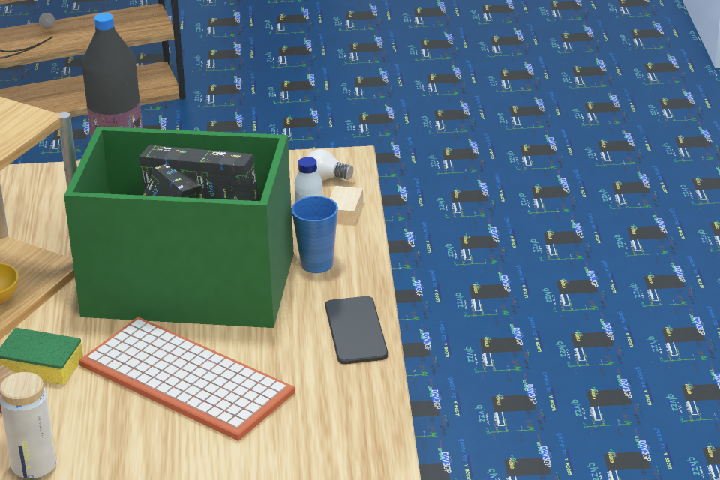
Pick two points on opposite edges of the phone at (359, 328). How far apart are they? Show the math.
Real size ≈ 7.6 cm
Opposite edges: (331, 335), (380, 324)
Size in pixels = √((380 - 331)² + (335 - 324)²) = 50 px
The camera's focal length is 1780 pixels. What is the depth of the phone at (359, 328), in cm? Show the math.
Depth = focal length × real size / size in pixels = 1780 × 7.6 / 50 = 270.6 cm
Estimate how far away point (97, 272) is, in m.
2.67
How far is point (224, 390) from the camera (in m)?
2.54
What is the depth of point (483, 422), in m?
3.44
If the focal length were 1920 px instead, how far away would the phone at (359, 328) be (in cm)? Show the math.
Depth = focal length × real size / size in pixels = 1920 × 7.6 / 50 = 291.8 cm
